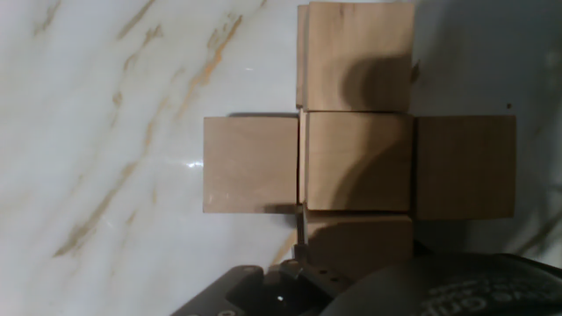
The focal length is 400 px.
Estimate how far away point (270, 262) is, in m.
0.307
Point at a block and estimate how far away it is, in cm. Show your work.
Location: (360, 44)
Opposite edges: (307, 56), (411, 57)
Apparent span = sqrt((411 - 307)^2 + (57 - 56)^2) = 104 px
Physical span: about 4.9 cm
Distance = focal length * physical span / apparent span = 400 * 4.9 / 104 = 18.8 cm
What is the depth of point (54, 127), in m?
0.298
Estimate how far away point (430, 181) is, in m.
0.195
